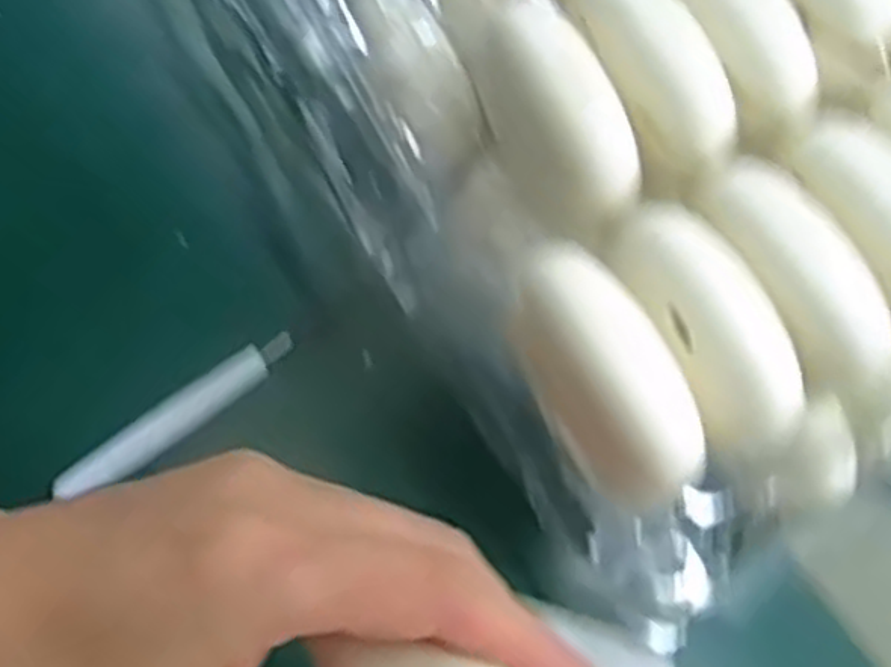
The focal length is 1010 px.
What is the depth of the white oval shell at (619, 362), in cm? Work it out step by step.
Edges: (528, 256), (675, 501)
Actual size: about 7.4 cm
Size in pixels = sqrt((675 - 528)^2 + (501 - 256)^2) = 286 px
Distance from the camera = focal length * actual size / size in pixels = 1010 * 7.4 / 286 = 26.1 cm
